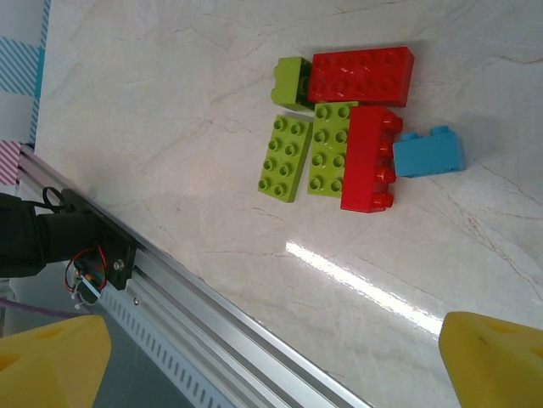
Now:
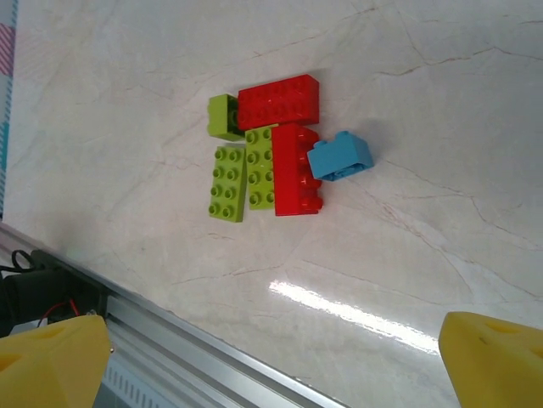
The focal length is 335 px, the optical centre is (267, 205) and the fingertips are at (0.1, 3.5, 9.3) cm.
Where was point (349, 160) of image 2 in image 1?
[446, 163]
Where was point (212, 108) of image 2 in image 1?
[280, 71]
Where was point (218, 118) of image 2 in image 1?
[286, 84]
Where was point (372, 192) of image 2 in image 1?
[457, 199]
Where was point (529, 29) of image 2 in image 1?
out of view
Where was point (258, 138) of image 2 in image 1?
[330, 115]
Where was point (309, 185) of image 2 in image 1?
[385, 181]
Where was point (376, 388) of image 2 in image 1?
[418, 404]
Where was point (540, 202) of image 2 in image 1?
out of view
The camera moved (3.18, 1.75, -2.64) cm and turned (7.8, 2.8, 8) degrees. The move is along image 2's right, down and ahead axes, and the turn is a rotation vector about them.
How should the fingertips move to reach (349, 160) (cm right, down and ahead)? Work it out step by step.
Match in image 1: (446, 163)
Lens distortion: small
With the camera's turn undone = (446, 163) rotated by (-7.8, -2.8, -8) degrees = (419, 187)
Shift in x = 419 - 349 = 70 px
Pixels from centre = 419 - 267 = 152 px
Depth = (focal length * move right - pixels from centre * move ahead) / shift = (335 * 3.18 - 152 * (-2.64)) / 70 = (1065.3 - (-401.28)) / 70 = 1466.58 / 70 = 21.0 cm
Right of the camera = (x - centre x) * depth / focal length = (349 - 267) * 21.0 / 335 = 5.1 cm
Down from the camera = (y - centre y) * depth / focal length = (160 - 205) * 21.0 / 335 = -2.8 cm
From the fingertips = (right, down, depth) - fingertips = (5.1, -2.8, 21.0) - (0.1, 3.5, 9.3) = (5.0, -6.3, 11.7) cm
Between the fingers? no
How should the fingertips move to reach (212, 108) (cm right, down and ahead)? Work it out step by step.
Match in image 1: (280, 71)
Lens distortion: small
With the camera's turn undone = (280, 71) rotated by (-7.8, -2.8, -8) degrees = (249, 122)
Shift in x = 249 - 212 = 37 px
Pixels from centre = 249 - 267 = -18 px
Depth = (focal length * move right - pixels from centre * move ahead) / shift = (335 * 3.18 - (-18) * (-2.64)) / 37 = (1065.3 - 47.52) / 37 = 1017.78 / 37 = 27.5 cm
Right of the camera = (x - centre x) * depth / focal length = (212 - 267) * 27.5 / 335 = -4.5 cm
Down from the camera = (y - centre y) * depth / focal length = (108 - 205) * 27.5 / 335 = -8.0 cm
From the fingertips = (right, down, depth) - fingertips = (-4.5, -8.0, 27.5) - (0.1, 3.5, 9.3) = (-4.6, -11.5, 18.2) cm
Between the fingers? no
